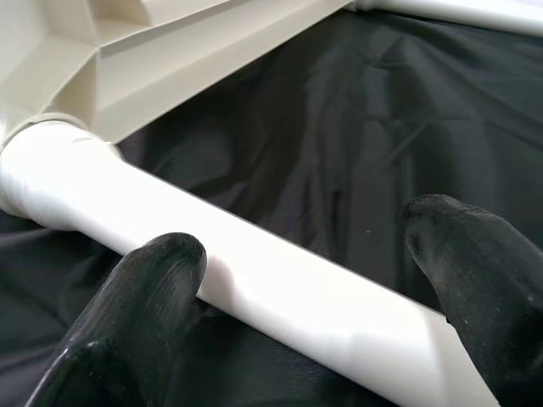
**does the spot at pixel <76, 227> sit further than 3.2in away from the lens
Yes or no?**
Yes

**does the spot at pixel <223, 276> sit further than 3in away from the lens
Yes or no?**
Yes

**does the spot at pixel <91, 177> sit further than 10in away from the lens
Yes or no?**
No

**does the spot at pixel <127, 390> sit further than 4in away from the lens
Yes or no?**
No

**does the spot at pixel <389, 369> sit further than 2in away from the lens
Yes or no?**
Yes

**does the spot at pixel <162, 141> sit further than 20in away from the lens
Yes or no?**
No

